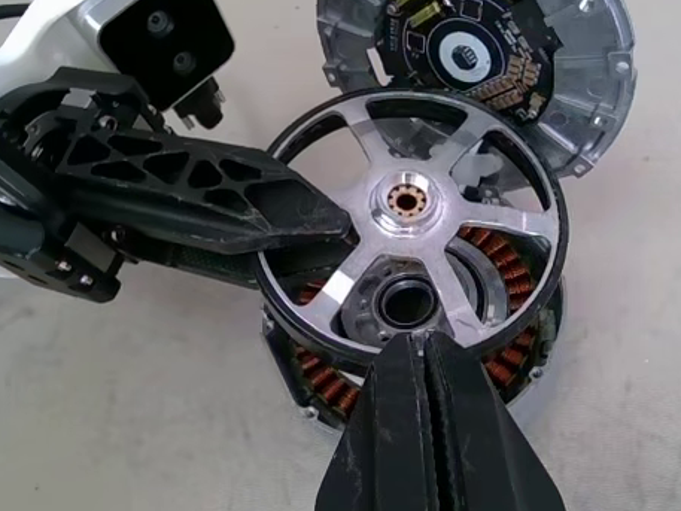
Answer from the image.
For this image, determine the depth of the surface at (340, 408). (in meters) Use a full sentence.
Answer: The surface at (340, 408) lies at roughly 0.141 meters from the camera.
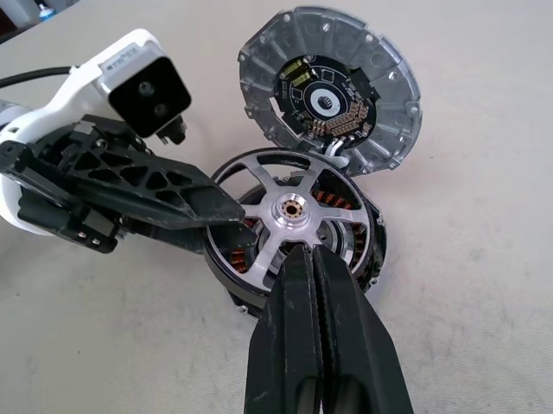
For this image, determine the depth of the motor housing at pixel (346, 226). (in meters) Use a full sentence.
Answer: The motor housing at pixel (346, 226) lies at roughly 0.165 meters from the camera.
